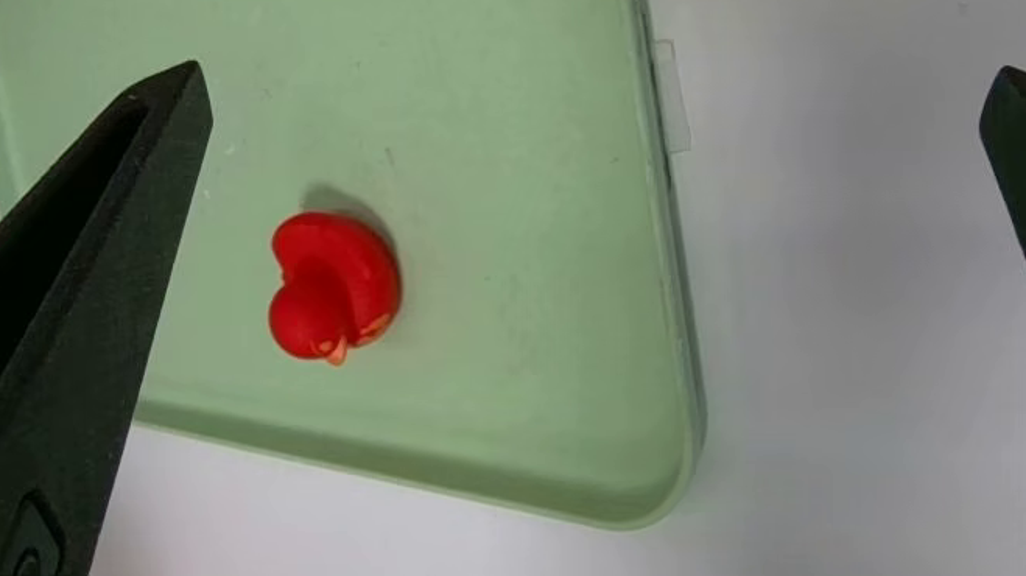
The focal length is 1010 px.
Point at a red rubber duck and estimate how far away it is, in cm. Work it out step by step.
Position in the image: (333, 307)
Edge pixels: (332, 365), (339, 214)
Size in the image = √((339 − 332)² + (365 − 214)²) = 151 px
True size ≈ 5.0 cm
Distance = focal length × true size / size in the image = 1010 × 5.0 / 151 = 33.4 cm
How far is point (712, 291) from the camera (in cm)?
27.7
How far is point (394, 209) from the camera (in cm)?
34.4
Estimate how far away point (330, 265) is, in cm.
33.8
